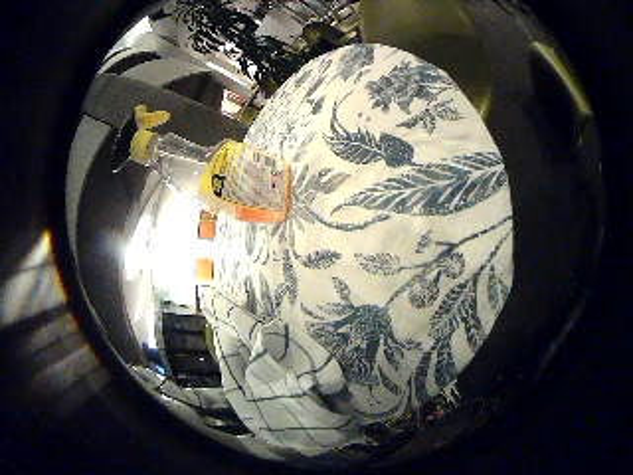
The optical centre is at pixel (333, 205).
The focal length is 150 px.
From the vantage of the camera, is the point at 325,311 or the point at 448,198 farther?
the point at 325,311

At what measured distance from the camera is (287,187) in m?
0.182

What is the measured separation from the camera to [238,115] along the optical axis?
8.231 ft

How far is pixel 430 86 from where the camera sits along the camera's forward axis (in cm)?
9.1

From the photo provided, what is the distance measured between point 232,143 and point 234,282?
0.318m

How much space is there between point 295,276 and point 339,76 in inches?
10.87

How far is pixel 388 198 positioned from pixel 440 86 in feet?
0.343

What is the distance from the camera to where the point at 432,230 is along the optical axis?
75 millimetres

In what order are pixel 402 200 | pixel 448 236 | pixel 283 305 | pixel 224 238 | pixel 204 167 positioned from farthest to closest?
pixel 224 238 → pixel 283 305 → pixel 204 167 → pixel 402 200 → pixel 448 236

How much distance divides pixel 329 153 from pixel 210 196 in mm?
127

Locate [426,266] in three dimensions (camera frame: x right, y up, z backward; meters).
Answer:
(0.051, -0.039, -0.072)

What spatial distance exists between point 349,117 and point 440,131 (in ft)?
0.309

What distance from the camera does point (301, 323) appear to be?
0.118 metres

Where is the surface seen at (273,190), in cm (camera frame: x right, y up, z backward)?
(-7.3, 0.8, -16.6)

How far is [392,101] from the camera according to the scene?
0.114 metres

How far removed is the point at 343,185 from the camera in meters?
0.129

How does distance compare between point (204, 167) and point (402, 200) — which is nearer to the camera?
point (402, 200)

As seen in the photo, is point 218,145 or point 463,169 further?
point 218,145

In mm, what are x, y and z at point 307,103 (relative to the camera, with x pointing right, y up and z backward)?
(-50, 162, -228)

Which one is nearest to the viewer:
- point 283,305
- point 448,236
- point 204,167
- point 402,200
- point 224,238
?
point 448,236

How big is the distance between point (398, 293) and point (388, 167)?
3.36 inches

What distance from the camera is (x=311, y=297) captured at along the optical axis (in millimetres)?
119

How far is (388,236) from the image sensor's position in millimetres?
92
